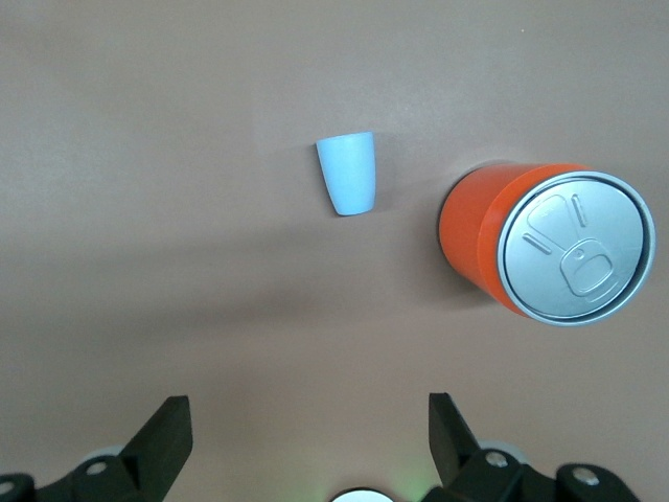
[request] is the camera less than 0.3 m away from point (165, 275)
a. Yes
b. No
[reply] b
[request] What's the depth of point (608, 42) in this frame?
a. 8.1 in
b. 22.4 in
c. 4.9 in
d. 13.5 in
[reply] b
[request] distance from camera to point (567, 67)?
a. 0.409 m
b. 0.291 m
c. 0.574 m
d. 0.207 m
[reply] c
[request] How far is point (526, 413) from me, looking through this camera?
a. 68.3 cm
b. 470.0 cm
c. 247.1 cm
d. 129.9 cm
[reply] a
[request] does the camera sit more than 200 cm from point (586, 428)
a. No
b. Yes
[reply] a
